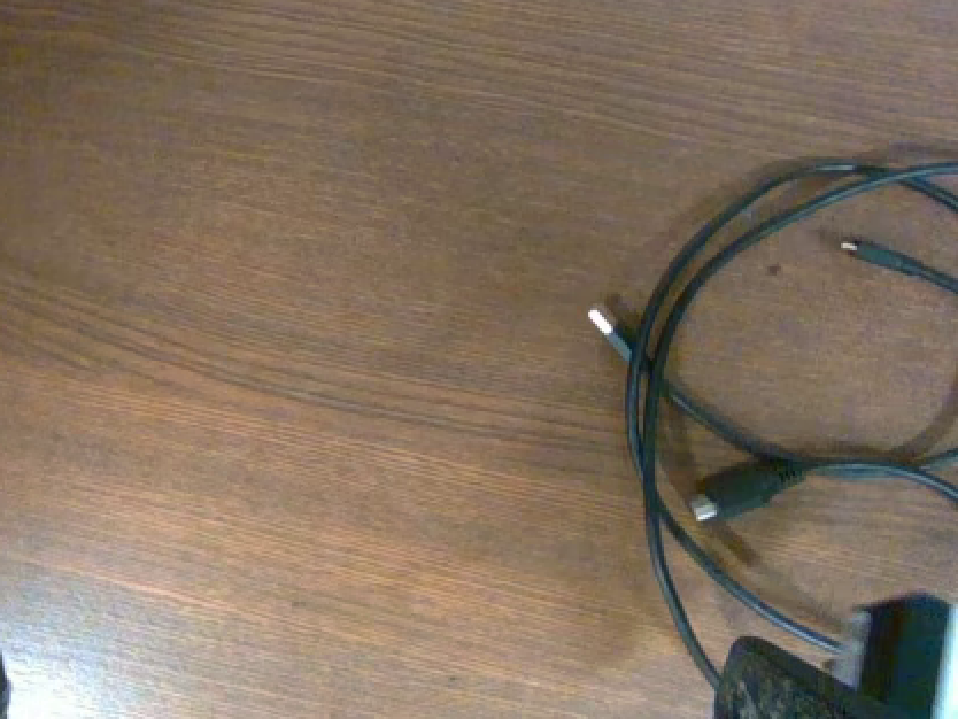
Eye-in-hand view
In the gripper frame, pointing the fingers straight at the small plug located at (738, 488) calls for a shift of 6.6 in to the right and 4.4 in down.
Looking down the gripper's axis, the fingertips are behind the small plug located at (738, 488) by 8.7 in.
